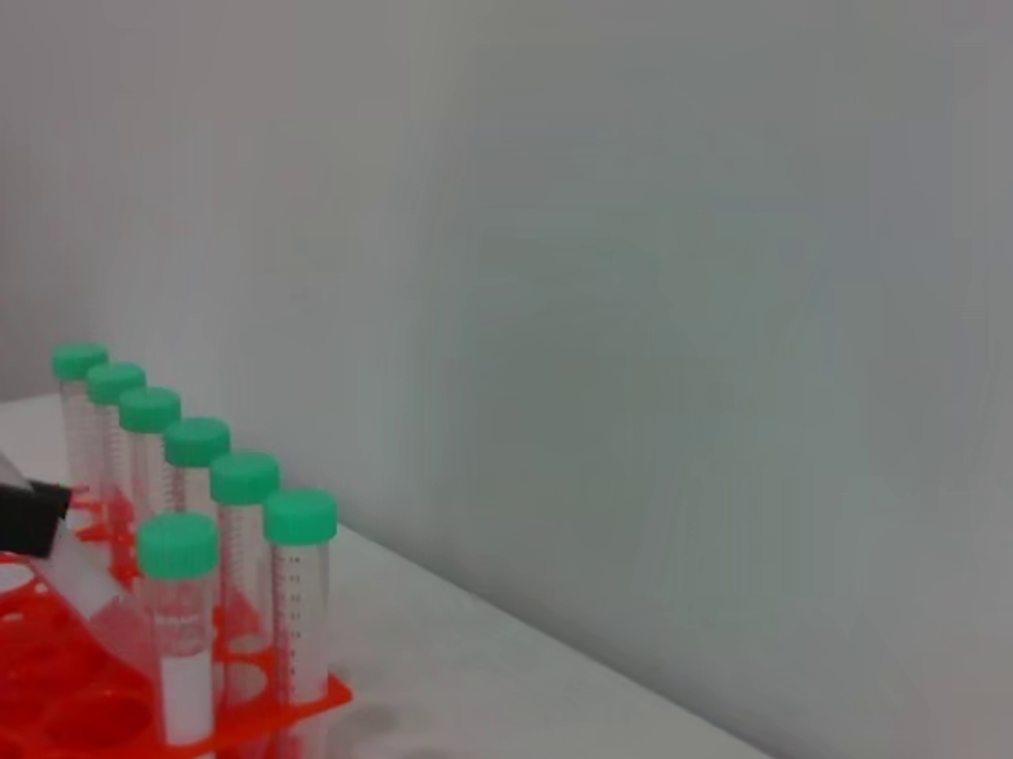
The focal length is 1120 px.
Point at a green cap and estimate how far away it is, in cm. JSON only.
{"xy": [175, 544], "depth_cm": 31.4}
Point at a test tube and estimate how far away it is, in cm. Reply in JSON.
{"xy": [300, 516], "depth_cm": 33.7}
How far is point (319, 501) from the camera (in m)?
0.34
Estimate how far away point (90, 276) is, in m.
0.72
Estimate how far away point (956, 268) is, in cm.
36.1
